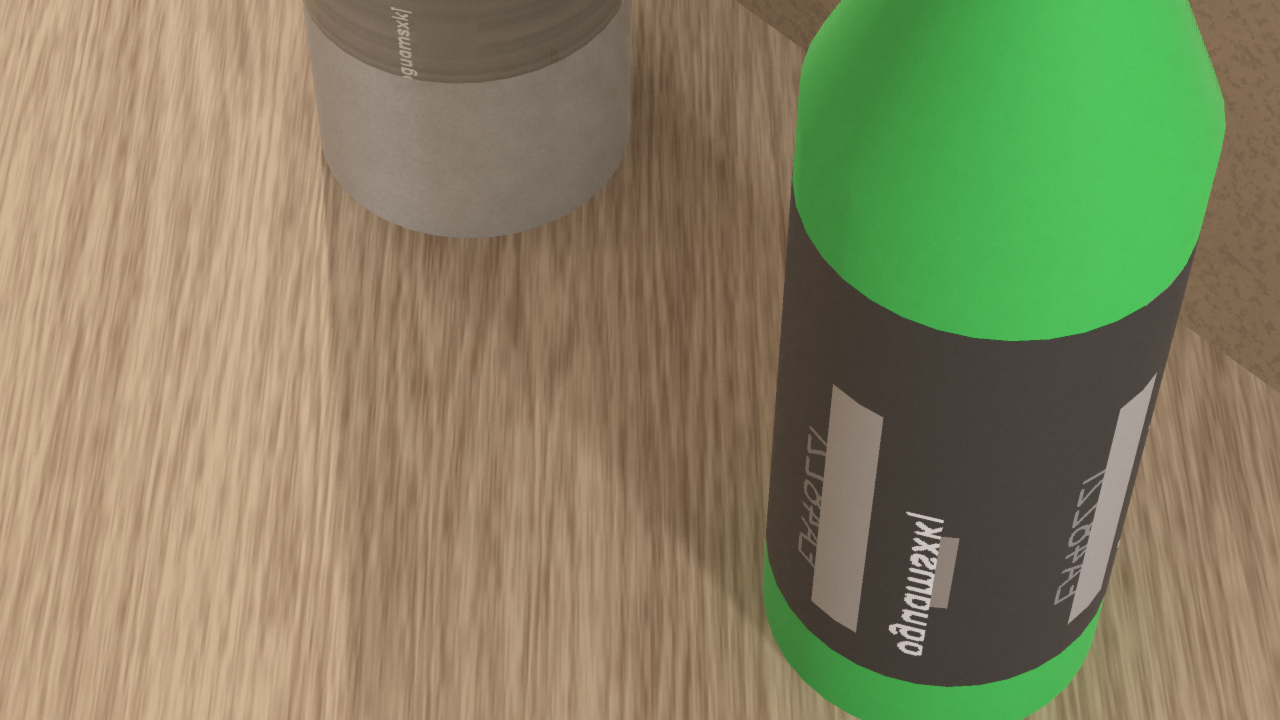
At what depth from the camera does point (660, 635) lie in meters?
0.408

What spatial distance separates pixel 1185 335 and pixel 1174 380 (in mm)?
11

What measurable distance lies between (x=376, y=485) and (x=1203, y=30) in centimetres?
15.8

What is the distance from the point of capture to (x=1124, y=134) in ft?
0.996

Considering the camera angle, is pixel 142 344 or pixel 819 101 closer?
pixel 819 101

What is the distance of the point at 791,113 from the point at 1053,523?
15.1 cm

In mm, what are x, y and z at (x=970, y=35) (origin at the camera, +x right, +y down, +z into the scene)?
(40, -39, 298)

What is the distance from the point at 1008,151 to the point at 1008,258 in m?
0.014

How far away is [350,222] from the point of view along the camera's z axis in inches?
18.36

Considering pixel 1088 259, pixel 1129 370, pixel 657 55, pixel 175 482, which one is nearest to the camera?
pixel 1088 259

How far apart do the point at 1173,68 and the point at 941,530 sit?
0.080 m

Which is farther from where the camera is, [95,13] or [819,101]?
[95,13]

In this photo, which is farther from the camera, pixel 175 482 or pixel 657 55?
pixel 657 55

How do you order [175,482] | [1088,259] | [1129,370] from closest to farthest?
[1088,259], [1129,370], [175,482]

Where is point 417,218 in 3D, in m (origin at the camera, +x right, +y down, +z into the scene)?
(-0.041, -0.026, 0.462)

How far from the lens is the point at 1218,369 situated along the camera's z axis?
445mm

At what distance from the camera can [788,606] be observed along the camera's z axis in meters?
0.395

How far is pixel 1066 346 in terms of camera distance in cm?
32.3

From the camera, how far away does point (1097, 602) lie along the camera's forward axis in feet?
1.278

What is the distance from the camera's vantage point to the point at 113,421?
436mm

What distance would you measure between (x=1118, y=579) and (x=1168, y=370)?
0.155ft

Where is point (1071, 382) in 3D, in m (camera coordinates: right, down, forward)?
(0.057, 0.003, 0.329)

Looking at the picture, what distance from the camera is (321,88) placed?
1.498ft
